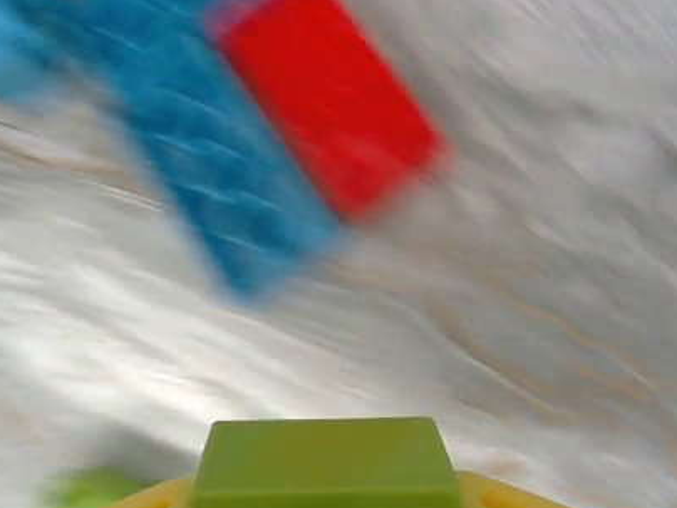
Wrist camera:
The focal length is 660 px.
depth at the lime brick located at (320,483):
76mm.
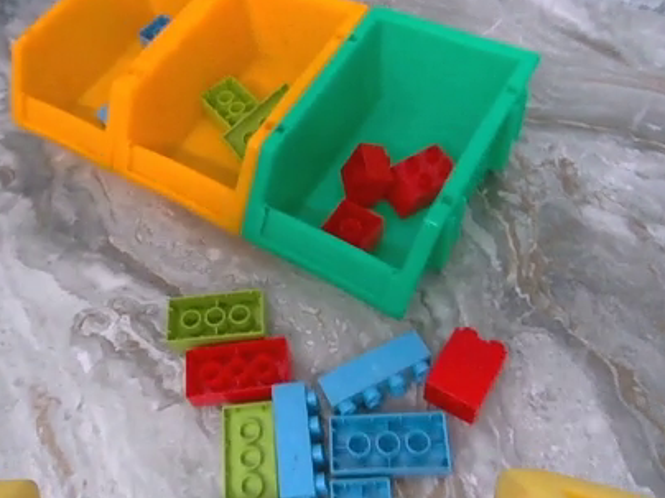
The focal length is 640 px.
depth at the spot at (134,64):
450mm.
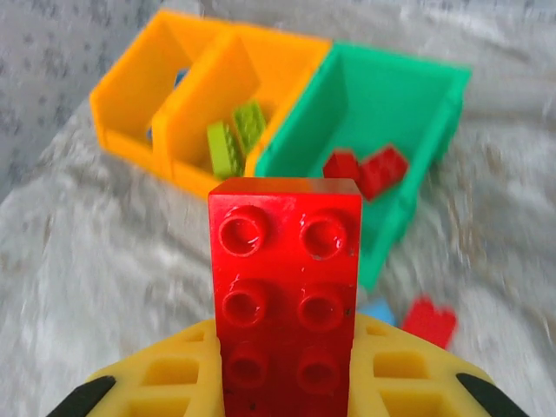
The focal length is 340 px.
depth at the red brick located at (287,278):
71mm.
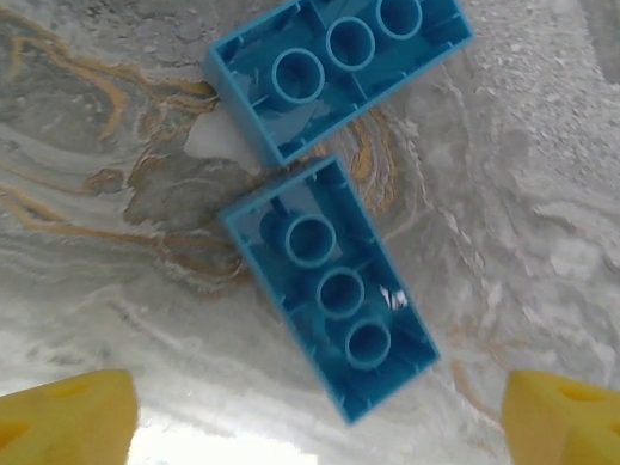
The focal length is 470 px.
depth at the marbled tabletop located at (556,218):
167mm.
